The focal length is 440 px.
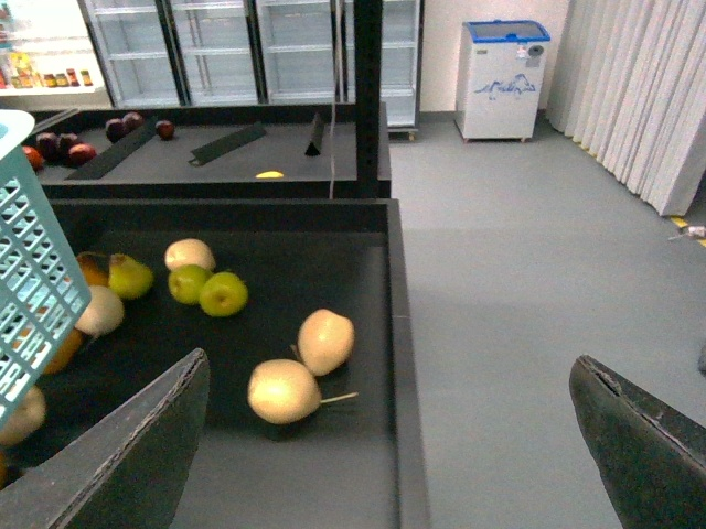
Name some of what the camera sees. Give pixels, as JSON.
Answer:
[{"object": "white freezer", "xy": [502, 76]}]

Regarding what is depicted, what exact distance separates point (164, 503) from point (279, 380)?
18.11 inches

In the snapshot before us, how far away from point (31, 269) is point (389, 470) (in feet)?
1.371

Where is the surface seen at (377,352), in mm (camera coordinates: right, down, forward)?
(37, 126, 673)

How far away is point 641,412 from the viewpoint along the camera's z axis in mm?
78

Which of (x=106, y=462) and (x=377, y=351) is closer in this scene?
(x=106, y=462)

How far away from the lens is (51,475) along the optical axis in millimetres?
63

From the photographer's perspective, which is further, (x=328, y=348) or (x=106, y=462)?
(x=328, y=348)

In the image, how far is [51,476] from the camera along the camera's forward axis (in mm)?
63

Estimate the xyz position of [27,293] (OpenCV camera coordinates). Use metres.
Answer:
(-0.290, 0.021, 0.387)

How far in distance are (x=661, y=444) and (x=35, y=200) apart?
0.459 m

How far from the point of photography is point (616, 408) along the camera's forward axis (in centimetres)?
8.3

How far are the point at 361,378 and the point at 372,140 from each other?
461 mm

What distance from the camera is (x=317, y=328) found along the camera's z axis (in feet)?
1.984

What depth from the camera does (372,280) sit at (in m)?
0.823

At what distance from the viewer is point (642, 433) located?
77mm

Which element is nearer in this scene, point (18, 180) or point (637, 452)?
point (637, 452)

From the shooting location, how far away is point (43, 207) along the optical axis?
1.279 feet
